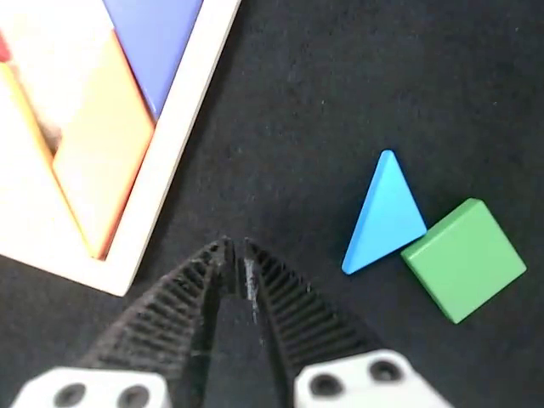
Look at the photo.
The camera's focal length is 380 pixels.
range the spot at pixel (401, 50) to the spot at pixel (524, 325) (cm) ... 13
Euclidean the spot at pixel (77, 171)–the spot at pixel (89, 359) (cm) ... 7
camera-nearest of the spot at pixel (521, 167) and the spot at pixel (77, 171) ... spot at pixel (77, 171)
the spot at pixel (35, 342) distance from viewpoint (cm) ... 15
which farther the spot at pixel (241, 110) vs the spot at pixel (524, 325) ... spot at pixel (524, 325)
